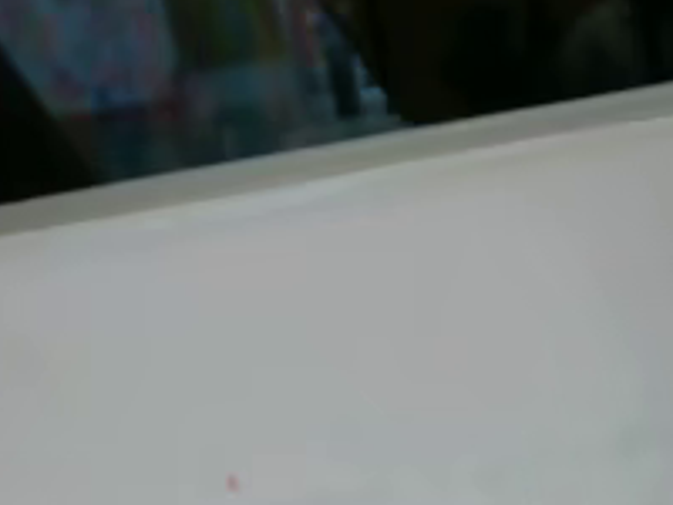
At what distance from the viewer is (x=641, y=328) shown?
0.705 metres

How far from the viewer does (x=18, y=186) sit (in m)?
0.779

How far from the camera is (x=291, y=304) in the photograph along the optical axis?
0.732 meters

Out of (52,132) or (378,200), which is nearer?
(378,200)

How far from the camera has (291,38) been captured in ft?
2.402

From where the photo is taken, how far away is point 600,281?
2.301ft

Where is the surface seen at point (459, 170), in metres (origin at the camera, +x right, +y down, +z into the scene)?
(0.080, -0.052, 0.699)

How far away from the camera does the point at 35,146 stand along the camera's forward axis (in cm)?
77.1

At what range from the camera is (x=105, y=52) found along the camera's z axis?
0.750m

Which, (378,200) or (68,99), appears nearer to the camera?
(378,200)

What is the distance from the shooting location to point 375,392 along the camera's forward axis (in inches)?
29.08

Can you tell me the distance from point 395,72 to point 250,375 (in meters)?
0.222

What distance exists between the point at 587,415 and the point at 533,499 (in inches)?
2.82

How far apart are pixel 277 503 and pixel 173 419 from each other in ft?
0.299

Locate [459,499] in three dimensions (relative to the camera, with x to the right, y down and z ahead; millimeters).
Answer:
(86, 171, 748)

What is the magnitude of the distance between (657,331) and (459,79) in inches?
8.36

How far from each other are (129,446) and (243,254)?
0.158 meters

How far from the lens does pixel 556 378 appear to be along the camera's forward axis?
0.720 m

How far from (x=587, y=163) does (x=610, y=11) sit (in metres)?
0.102

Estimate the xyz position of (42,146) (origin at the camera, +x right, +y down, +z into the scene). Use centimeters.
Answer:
(-18.9, -6.9, 77.0)

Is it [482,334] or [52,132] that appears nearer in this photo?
[482,334]
